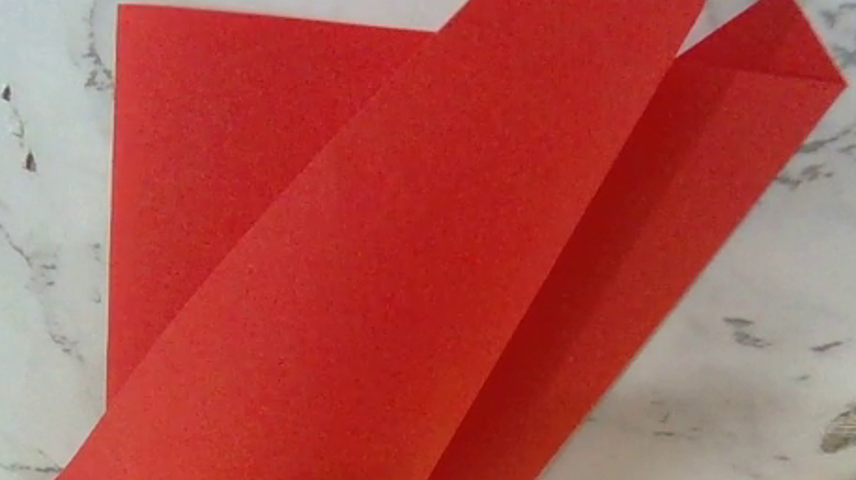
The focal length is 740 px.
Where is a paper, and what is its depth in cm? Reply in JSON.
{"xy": [354, 200], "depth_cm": 7.9}
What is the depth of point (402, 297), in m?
0.079
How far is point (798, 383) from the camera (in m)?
0.078
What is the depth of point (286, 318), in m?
0.083
